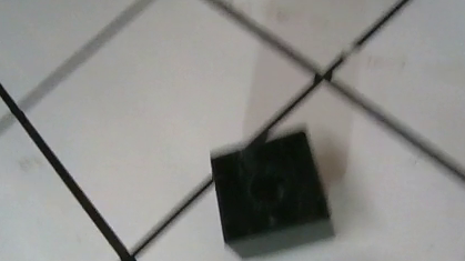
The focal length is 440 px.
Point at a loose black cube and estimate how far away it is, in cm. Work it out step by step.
Pixel: (272, 194)
Endpoints: (256, 146), (283, 248)
Size in pixels = sqrt((283 - 256)^2 + (248 - 146)^2) = 106 px
Actual size: about 3.3 cm
Depth = focal length * actual size / size in pixels = 440 * 3.3 / 106 = 13.7 cm
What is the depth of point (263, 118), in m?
0.17
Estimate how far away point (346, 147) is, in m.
0.15
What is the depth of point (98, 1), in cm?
21.9
